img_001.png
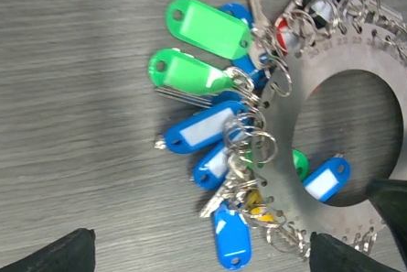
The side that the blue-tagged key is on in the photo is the right.
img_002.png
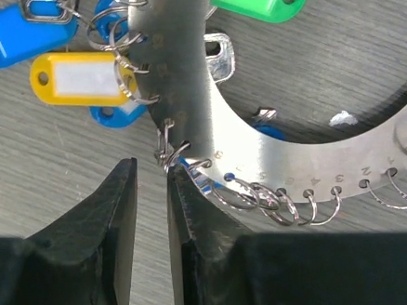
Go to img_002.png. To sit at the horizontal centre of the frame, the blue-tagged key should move right.
